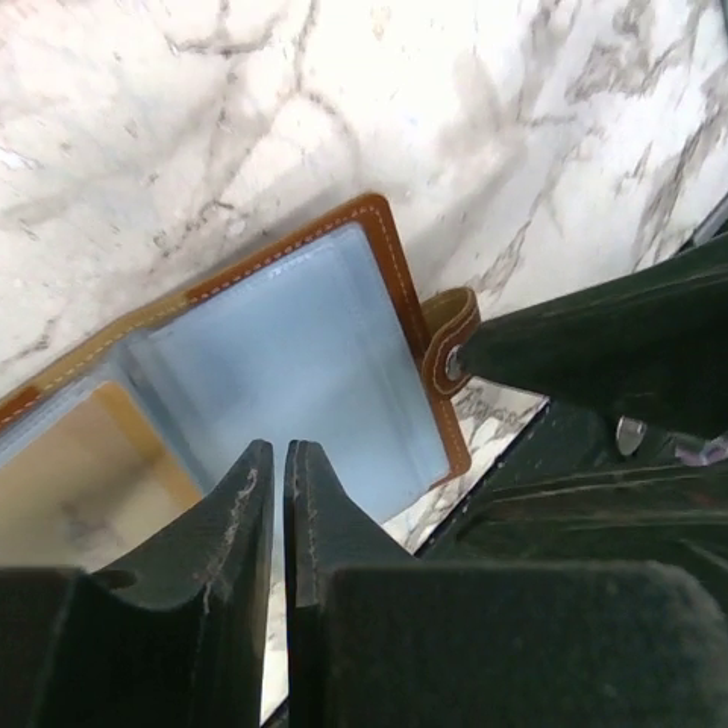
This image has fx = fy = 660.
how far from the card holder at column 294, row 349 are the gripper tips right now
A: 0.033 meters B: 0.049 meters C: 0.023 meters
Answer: A
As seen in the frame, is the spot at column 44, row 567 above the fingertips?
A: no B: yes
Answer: A
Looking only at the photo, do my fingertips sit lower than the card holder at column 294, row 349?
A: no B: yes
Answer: B
